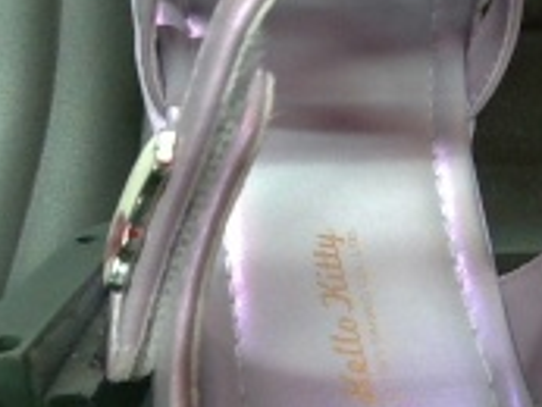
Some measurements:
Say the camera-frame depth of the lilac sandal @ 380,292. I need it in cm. Estimated at 9 centimetres.
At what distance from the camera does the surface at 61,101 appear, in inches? It's about 6 inches away.
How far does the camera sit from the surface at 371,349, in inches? Maybe 3 inches.
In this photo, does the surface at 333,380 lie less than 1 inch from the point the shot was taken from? Nope
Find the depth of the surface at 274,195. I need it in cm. Maybe 10 centimetres.
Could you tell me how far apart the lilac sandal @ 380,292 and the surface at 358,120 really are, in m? About 0.03 metres.
